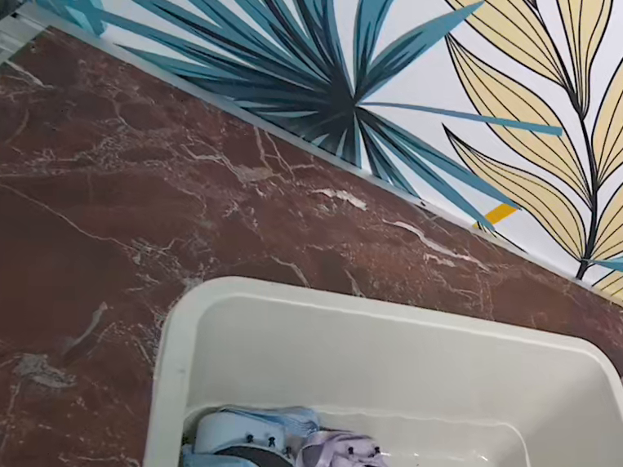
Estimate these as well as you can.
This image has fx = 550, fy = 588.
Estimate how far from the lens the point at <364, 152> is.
Roughly 640 mm
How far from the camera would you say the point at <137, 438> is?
Roughly 394 mm
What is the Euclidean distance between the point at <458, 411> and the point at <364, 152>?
Roughly 323 mm
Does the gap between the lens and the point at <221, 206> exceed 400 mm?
Yes
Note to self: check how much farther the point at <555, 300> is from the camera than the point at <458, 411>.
Roughly 202 mm
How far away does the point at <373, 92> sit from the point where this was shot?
Roughly 592 mm
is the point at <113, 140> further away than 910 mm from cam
No
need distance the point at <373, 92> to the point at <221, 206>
Roughly 190 mm
